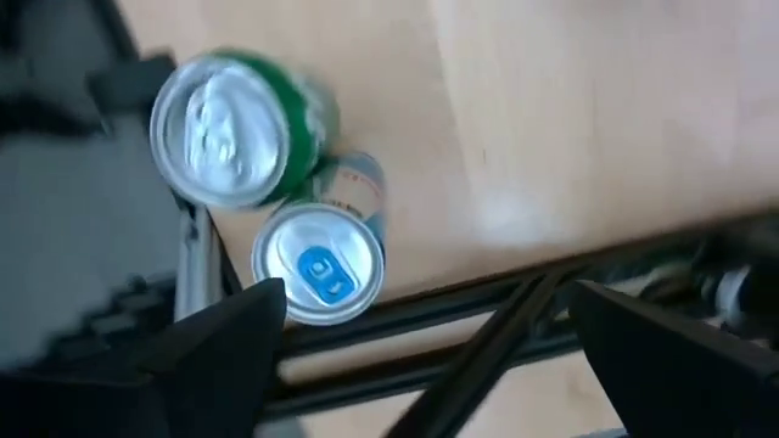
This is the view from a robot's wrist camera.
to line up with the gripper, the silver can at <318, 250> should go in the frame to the right.
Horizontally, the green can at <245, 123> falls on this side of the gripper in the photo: left
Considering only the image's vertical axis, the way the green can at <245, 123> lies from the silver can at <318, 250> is up.
